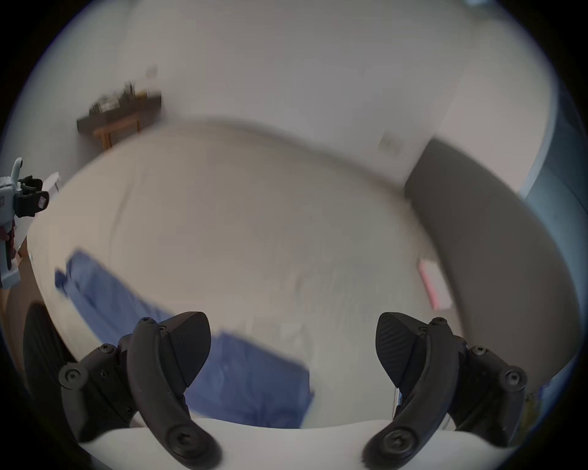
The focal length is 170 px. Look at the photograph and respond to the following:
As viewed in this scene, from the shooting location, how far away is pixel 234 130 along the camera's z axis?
3.606ft

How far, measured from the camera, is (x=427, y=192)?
87.3 cm

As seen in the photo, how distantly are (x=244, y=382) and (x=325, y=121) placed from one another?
1.363m

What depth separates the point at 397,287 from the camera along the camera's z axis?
1.675 ft

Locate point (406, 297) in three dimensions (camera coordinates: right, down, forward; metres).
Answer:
(0.384, 0.212, 0.488)

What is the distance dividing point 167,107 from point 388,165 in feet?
6.520

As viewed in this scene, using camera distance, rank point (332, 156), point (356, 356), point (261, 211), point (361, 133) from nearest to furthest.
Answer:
1. point (356, 356)
2. point (261, 211)
3. point (361, 133)
4. point (332, 156)

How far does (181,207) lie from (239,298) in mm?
357

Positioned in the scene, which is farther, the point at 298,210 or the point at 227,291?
the point at 298,210

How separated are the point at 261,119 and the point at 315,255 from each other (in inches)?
44.11

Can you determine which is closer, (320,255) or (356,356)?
(356,356)

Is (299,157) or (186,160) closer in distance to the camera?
(186,160)

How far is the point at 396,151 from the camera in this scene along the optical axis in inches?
41.43

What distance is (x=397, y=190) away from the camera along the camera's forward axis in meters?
1.218

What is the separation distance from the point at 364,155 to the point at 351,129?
224 mm

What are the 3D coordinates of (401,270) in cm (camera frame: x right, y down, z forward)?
(40.7, 13.4, 57.2)

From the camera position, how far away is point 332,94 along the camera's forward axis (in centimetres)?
88.9

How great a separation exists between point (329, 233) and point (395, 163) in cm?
100.2

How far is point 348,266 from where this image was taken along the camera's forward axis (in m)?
0.516

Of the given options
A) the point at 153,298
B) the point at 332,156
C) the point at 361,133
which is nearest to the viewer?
the point at 153,298

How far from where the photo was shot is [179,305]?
0.299 meters

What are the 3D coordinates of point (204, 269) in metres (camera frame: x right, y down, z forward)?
(-0.217, 0.081, 0.377)

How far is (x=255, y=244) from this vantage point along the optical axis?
1.557 ft
